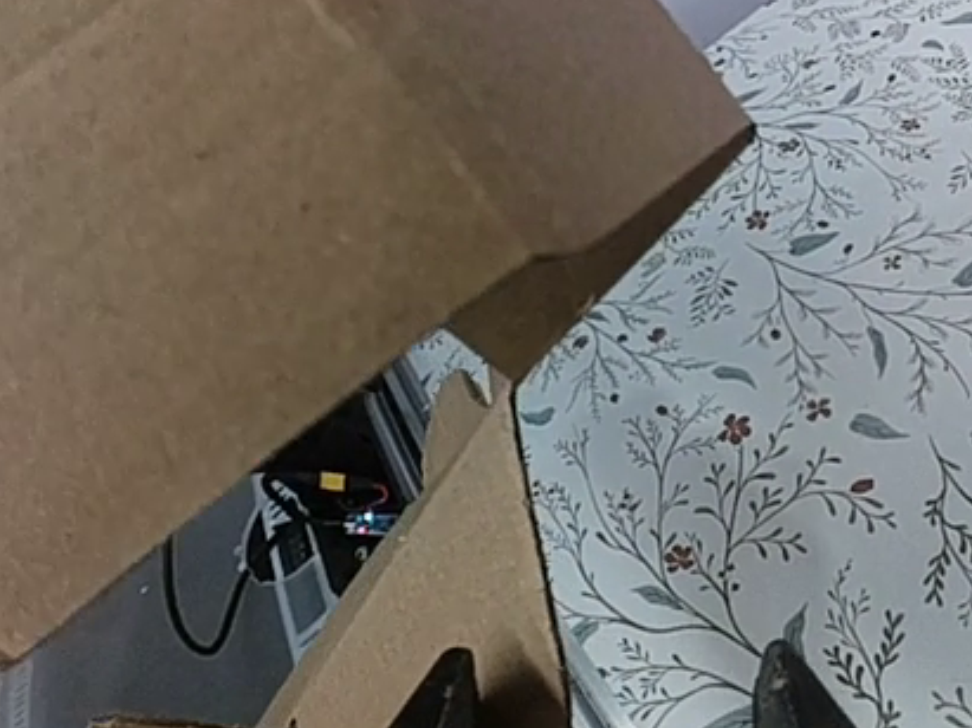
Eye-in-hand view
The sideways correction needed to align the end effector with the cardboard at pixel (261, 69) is 3 cm to the left.
